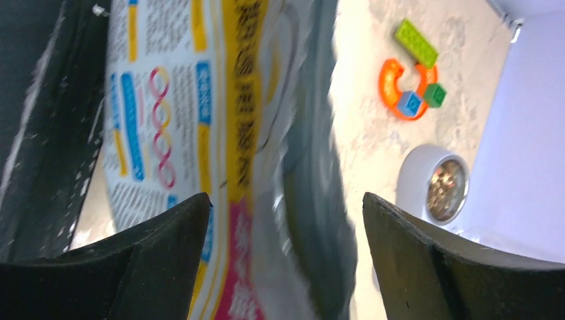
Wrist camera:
Counting pixel columns from the left edge, does the green brick at (410, 38) come after the middle column?
yes
On a round trip from its current spot to the green brick at (410, 38) and back, does the gripper's return leg head left in the camera view?
yes
Sliding the camera sideways to centre the orange toy at (393, 69), which way should it move, left or right?
right
